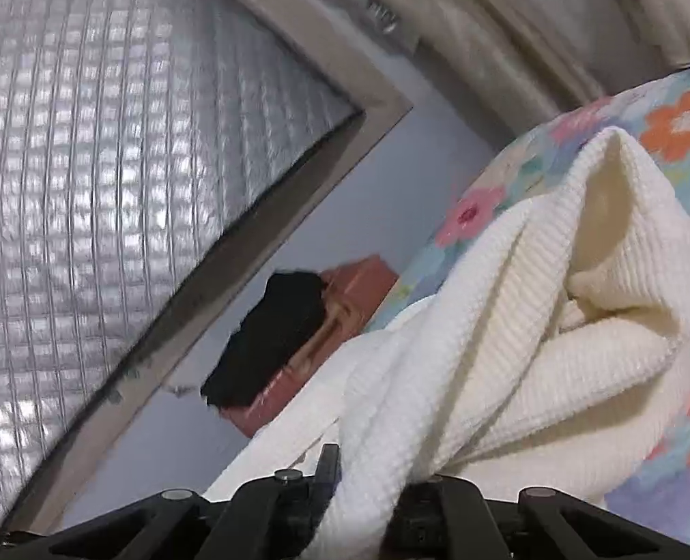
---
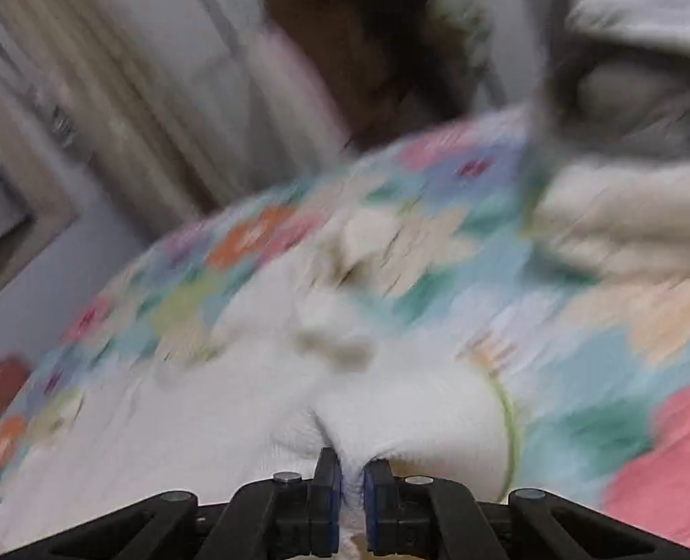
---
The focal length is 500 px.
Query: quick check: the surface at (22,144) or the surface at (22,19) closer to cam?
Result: It looks like the surface at (22,19) is nearer.
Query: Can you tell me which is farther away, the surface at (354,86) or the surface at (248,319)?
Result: The surface at (354,86) is more distant.
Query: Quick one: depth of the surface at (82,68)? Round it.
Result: Around 126cm.
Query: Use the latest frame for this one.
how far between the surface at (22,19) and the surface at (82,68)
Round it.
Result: roughly 28cm
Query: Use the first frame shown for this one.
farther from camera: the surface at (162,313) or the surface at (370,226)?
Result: The surface at (370,226) is further.
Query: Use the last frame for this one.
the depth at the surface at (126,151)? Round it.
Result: It's roughly 136cm from the lens.
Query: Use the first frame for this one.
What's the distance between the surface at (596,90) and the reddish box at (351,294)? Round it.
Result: About 100cm apart.
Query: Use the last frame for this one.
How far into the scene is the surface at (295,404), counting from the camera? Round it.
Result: That's 39cm.
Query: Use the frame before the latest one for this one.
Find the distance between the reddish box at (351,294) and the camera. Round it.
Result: About 99cm from the camera.
